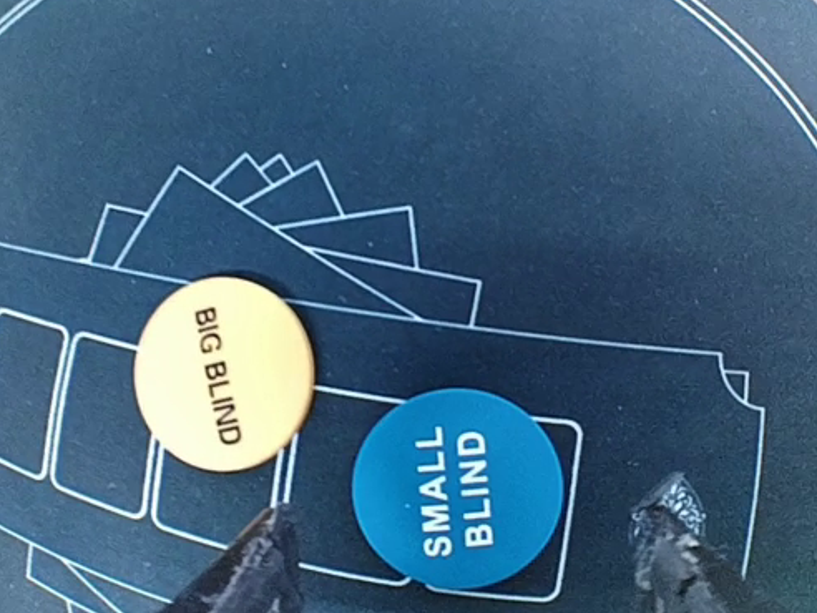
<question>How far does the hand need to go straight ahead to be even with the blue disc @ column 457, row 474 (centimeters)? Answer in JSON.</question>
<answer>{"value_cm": 2.7}</answer>
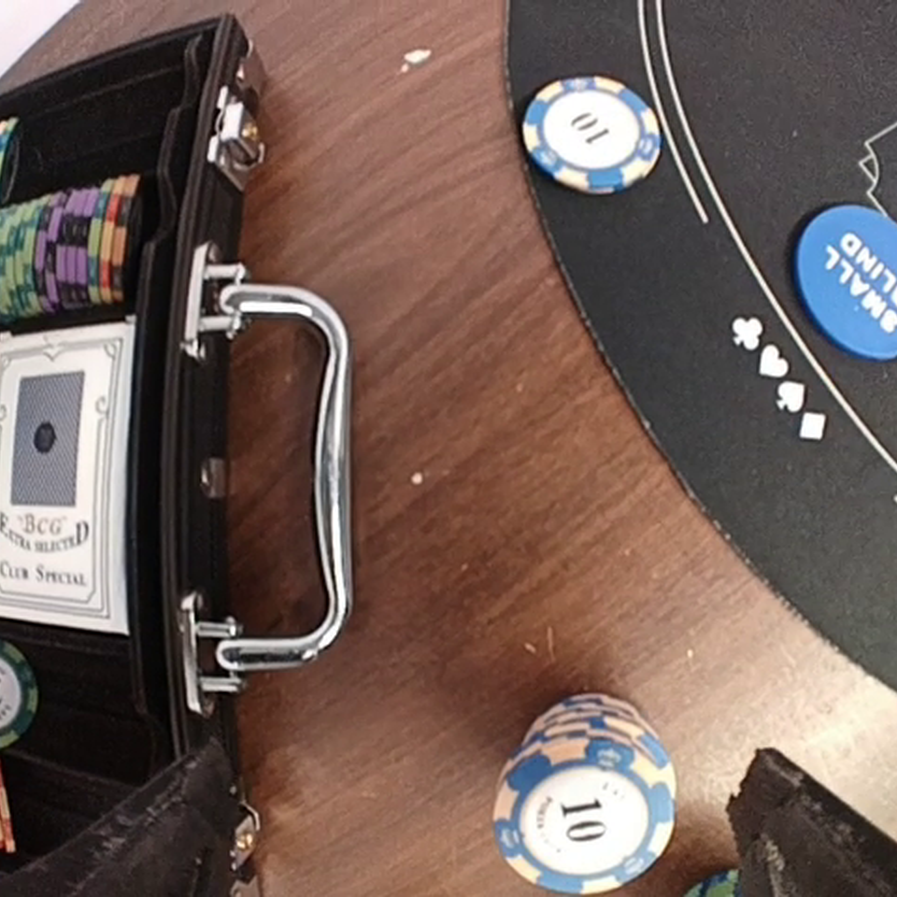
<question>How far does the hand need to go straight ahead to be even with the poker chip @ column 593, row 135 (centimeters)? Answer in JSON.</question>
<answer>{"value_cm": 12.8}</answer>
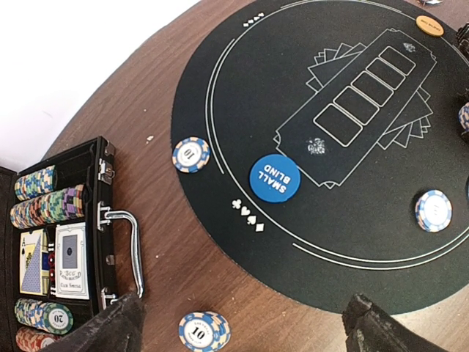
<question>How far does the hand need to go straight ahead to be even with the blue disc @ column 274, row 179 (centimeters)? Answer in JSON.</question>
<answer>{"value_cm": 15.4}</answer>
